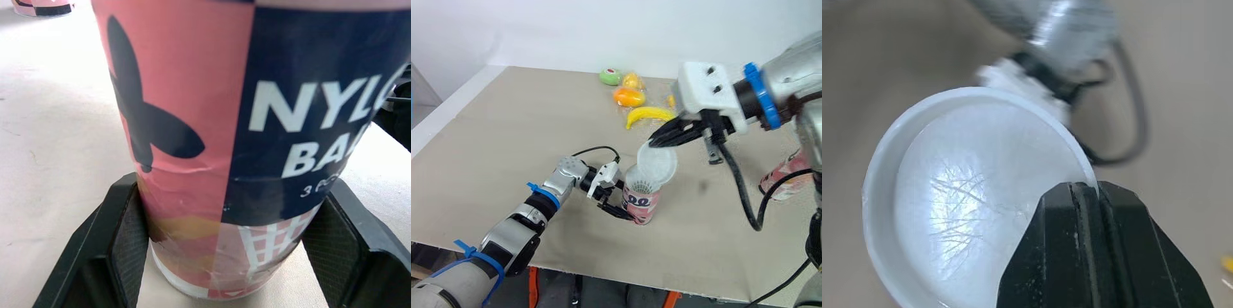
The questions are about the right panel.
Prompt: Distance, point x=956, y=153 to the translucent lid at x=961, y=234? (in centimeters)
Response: Around 2.4 centimeters.

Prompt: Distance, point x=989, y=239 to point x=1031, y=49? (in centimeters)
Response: Around 16.6 centimeters.

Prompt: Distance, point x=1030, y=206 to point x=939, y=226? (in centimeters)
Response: Around 2.8 centimeters.

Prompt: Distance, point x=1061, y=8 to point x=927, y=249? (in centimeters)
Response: Around 18.3 centimeters.

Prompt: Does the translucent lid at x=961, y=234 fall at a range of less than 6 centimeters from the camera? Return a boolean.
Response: False

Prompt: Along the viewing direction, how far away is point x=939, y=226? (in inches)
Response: Around 4.5 inches.

